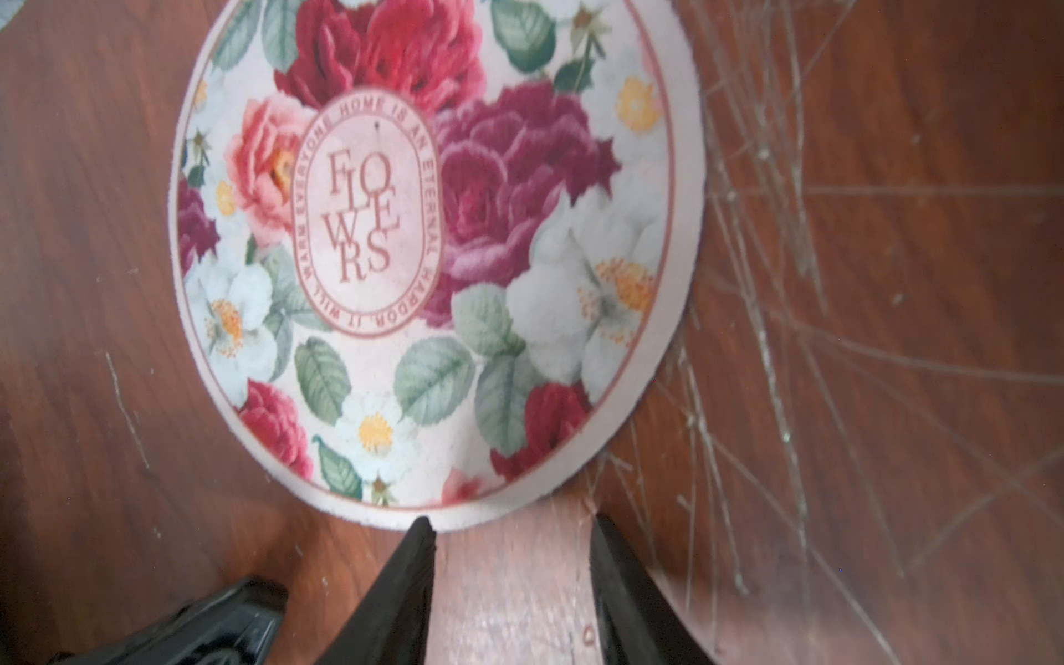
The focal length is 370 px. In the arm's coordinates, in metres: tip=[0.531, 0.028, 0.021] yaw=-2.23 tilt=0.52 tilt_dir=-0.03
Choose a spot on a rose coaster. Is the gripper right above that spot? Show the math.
Rose coaster: at (441, 169)
Spot straight below the gripper: (528, 523)
Offset right in the picture ≈ -0.026 m
Offset up in the picture ≈ 0.092 m
Picture right, in the arm's axes = (cos(yaw), sin(yaw)) = (cos(-2.23), sin(-2.23)) = (-0.612, -0.790)
Picture up, in the arm's axes = (-sin(yaw), cos(yaw)) = (0.790, -0.612)
Move = offset right × picture right + offset up × picture up = -0.026 × (-0.612, -0.790) + 0.092 × (0.790, -0.612) = (0.089, -0.036) m
New position = tip + move = (0.531, 0.028) + (0.089, -0.036) = (0.620, -0.008) m
Distance to move = √(0.089² + (-0.036)²) = 0.096 m
Lined up (within 0.02 m)? 0.096 ≥ 0.02, so no
